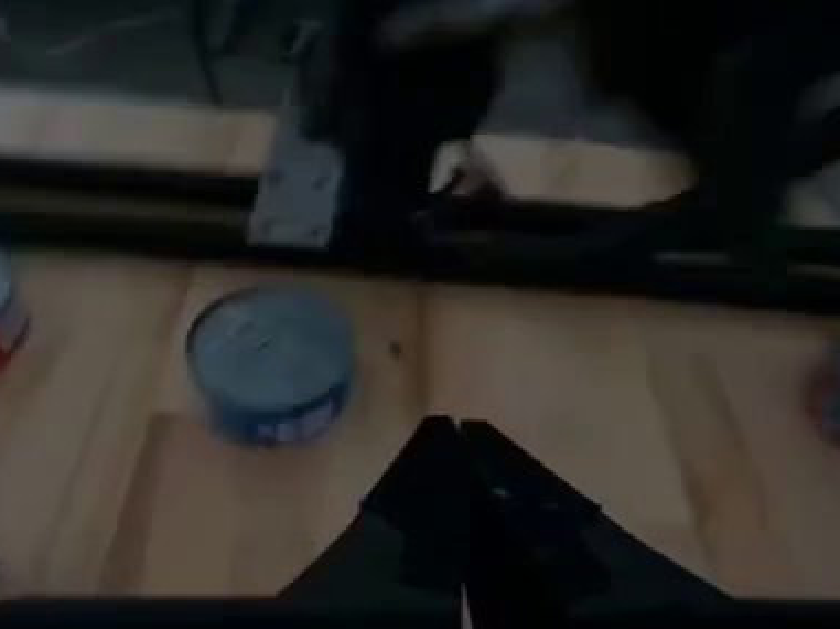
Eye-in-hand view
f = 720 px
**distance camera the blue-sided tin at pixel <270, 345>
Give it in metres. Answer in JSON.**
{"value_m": 0.37}

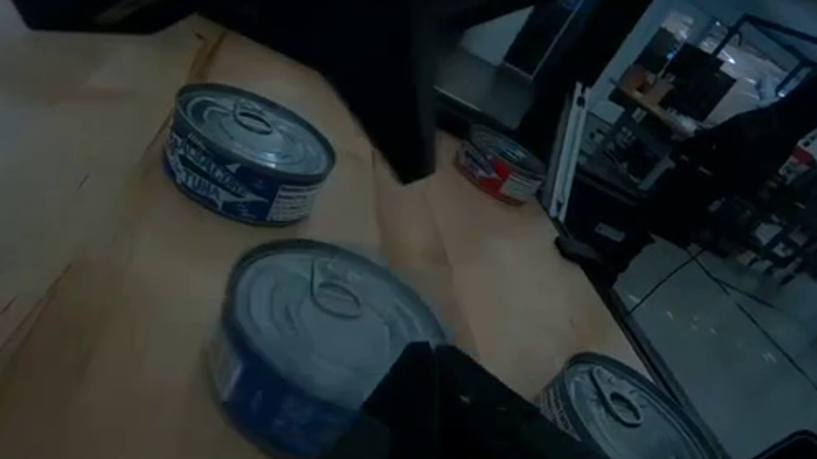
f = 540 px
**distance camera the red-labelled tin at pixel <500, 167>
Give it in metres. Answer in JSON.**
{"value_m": 0.47}

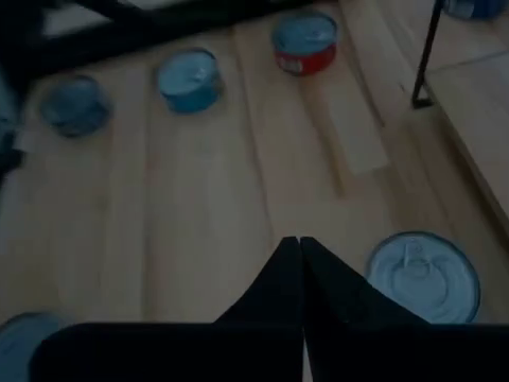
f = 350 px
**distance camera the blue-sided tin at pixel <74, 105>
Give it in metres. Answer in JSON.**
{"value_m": 0.45}

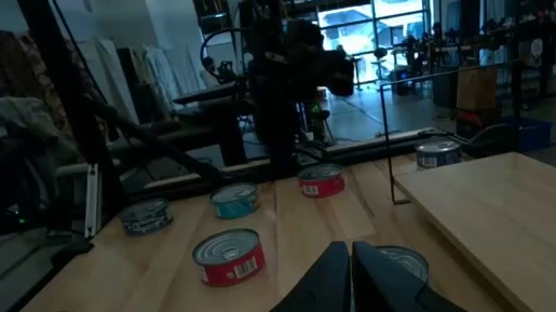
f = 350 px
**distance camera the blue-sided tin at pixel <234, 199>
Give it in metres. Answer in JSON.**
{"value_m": 0.60}

